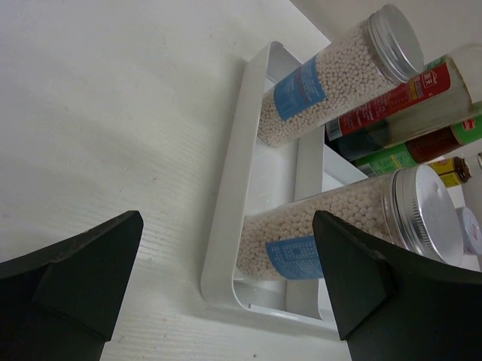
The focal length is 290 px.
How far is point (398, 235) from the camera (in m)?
0.15
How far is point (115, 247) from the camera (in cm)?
12.1
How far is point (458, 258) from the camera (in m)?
0.16
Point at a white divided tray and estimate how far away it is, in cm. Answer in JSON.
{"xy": [265, 177], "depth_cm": 30.4}
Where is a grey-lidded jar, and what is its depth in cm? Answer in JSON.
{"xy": [377, 56], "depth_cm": 20.9}
